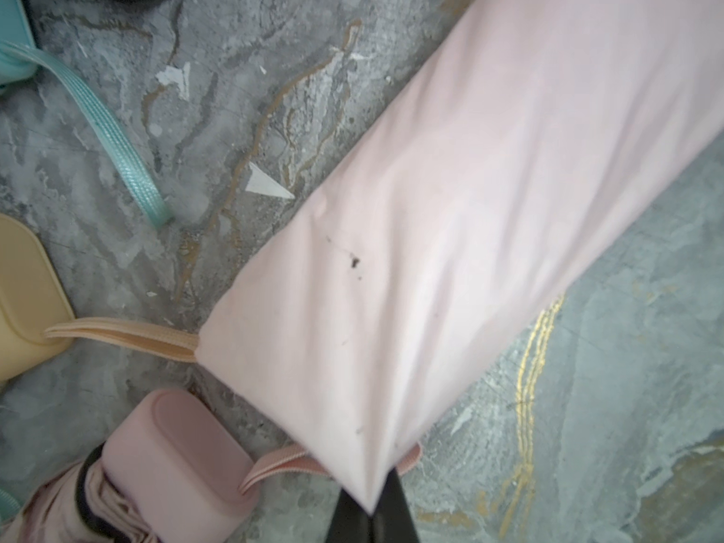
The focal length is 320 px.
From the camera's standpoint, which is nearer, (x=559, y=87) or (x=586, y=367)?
(x=559, y=87)

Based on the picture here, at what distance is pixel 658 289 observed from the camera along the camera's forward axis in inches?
4.28

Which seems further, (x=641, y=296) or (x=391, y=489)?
(x=641, y=296)

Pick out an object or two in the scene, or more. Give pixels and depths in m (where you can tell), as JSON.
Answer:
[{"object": "smooth pale pink fabric sleeve", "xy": [465, 208]}, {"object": "bare pink pleated umbrella", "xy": [157, 476], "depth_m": 0.102}]

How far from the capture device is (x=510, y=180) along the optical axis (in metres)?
0.091

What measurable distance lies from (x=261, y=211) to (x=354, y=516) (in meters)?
0.095

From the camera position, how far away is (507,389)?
0.381ft

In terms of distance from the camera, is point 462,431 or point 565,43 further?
point 462,431

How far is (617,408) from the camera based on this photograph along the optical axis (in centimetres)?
11.3

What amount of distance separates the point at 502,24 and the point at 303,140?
0.072 meters

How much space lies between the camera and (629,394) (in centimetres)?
11.2

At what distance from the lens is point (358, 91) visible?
113 millimetres

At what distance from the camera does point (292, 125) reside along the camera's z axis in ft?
0.382

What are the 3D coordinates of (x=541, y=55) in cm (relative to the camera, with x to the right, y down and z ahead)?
(5.3, -5.9, 9.2)

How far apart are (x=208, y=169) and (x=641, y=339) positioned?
6.63 inches

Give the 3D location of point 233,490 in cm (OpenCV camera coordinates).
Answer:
(-4.3, 7.0, 10.7)

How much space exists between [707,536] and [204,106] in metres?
0.241

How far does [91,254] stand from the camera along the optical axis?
12.8 centimetres
